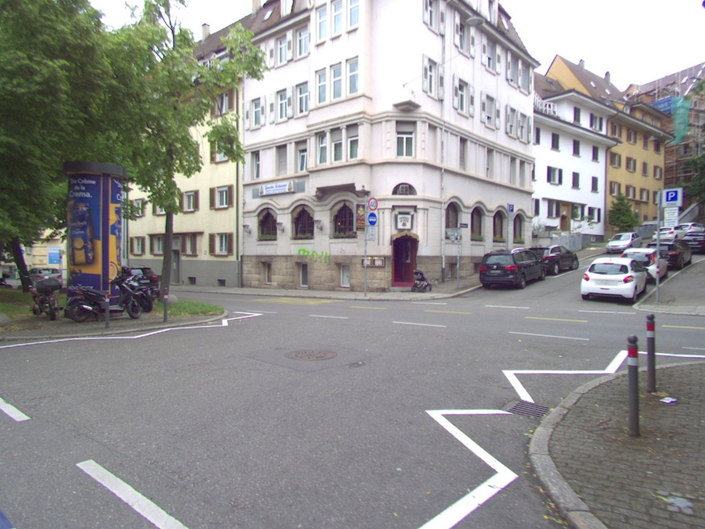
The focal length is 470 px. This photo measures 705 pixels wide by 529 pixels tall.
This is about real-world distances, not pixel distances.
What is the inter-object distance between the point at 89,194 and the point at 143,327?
388cm

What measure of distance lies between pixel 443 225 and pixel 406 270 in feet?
15.0

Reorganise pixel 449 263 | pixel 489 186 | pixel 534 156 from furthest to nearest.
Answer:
pixel 534 156, pixel 489 186, pixel 449 263

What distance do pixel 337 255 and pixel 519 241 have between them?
14.5 meters

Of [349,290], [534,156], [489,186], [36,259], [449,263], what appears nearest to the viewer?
[449,263]

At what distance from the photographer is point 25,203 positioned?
1061 cm

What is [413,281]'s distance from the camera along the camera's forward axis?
2117cm

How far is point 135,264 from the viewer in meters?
37.0

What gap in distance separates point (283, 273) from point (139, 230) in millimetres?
17244

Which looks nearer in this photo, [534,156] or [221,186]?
[221,186]

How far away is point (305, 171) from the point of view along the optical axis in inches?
940

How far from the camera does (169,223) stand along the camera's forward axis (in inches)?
1328

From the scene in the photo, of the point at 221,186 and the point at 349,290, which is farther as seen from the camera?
the point at 221,186

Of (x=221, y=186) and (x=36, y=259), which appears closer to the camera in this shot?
(x=221, y=186)

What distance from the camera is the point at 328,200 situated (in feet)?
78.1

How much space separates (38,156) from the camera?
11.2m

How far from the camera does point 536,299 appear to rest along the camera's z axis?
19.1m

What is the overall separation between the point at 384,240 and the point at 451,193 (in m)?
5.88

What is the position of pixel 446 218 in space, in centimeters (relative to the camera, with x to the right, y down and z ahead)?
(505, -245, 2531)

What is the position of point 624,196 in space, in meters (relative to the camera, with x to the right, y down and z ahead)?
(30.68, -7.45, 53.45)

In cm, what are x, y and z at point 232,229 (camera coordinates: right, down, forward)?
(-755, -210, 2897)

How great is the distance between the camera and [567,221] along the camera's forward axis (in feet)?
133

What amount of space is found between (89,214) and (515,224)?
2623 cm
